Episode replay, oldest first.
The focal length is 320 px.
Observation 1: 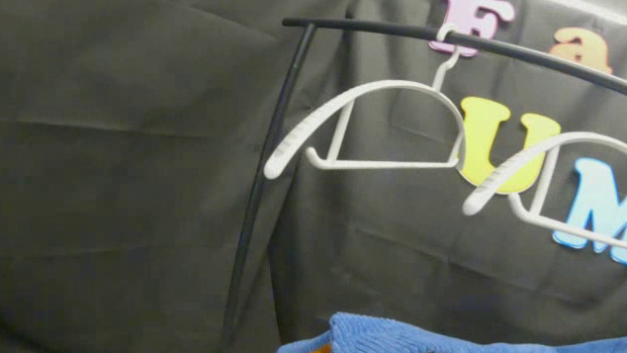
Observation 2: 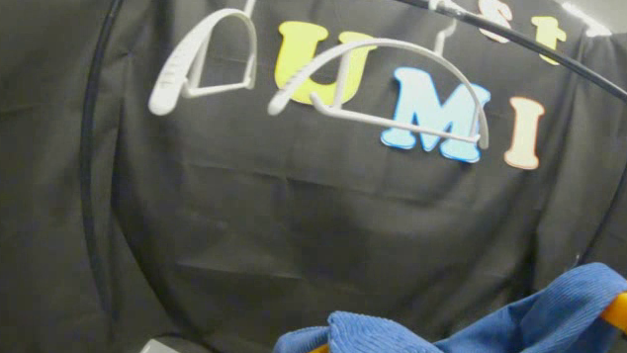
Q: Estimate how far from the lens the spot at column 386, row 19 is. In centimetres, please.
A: 96.3
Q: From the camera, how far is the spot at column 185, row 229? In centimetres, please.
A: 106.7
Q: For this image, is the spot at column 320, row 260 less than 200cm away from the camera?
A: yes
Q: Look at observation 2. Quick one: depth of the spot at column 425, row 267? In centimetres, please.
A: 117.2
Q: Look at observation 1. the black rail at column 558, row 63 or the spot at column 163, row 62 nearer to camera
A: black rail at column 558, row 63
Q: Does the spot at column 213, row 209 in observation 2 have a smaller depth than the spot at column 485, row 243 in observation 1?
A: no
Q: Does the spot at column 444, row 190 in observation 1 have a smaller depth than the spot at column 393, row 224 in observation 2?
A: yes
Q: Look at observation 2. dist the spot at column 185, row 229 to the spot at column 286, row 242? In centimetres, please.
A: 37.4
